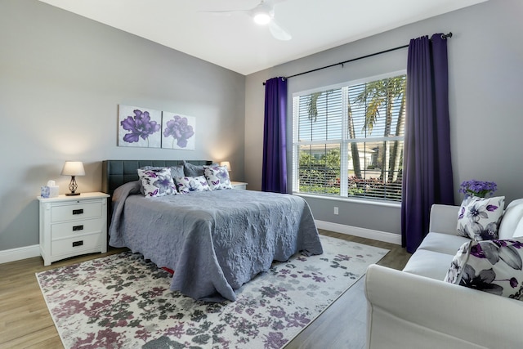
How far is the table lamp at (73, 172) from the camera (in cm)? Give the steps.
Opposite edges: (72, 161), (72, 195)
True size ~ 39.1 cm
Size in pixels = 195 - 161 = 34 px
Focal length ~ 250 px
Distance = focal length * true size / size in pixels = 250 * 39.1 / 34 = 287.5 cm
